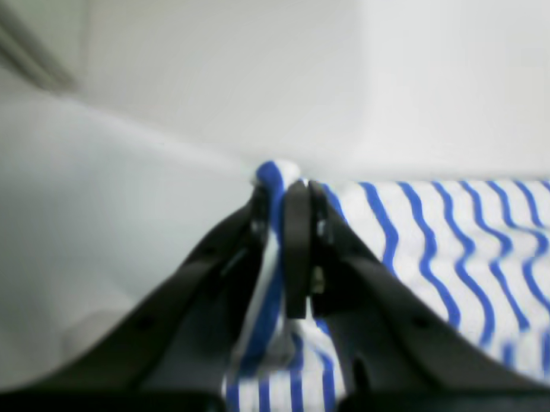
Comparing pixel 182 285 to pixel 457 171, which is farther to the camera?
pixel 457 171

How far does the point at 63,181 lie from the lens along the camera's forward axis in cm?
20.4

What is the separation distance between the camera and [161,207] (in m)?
0.199

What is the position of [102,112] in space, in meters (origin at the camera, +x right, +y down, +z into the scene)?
(-0.112, -0.060, 0.212)

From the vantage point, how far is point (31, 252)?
0.639 feet

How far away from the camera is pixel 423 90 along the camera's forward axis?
8.34 inches

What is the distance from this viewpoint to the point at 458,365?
0.169 ft

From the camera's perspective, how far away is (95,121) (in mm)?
211

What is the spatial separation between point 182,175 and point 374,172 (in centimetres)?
12.1

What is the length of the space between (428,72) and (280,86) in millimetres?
100

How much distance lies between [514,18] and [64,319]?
35.8cm

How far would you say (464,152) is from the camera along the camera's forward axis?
20.5cm

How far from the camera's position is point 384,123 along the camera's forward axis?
0.208 m

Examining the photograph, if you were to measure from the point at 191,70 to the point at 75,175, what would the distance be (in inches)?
3.93

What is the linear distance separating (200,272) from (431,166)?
0.176 metres

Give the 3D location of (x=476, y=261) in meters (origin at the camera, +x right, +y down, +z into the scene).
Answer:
(0.111, 0.031, 0.174)

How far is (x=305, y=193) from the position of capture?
108mm

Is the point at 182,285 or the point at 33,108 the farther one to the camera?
the point at 33,108

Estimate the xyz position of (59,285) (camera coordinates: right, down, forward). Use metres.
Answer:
(-0.126, 0.046, 0.191)

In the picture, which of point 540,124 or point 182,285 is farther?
point 540,124

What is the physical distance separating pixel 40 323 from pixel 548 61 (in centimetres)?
37.1
